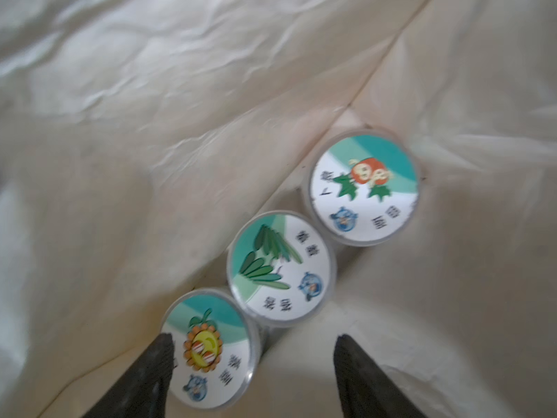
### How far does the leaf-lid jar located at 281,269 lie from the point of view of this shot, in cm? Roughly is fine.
18 cm.

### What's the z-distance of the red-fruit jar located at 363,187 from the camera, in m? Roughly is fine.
0.18 m.

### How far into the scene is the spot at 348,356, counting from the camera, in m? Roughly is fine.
0.08 m.

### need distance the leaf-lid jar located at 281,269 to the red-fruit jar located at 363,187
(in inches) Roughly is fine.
3 in.

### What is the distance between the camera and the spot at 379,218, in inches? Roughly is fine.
7 in.

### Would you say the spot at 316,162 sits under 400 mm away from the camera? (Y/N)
Y.

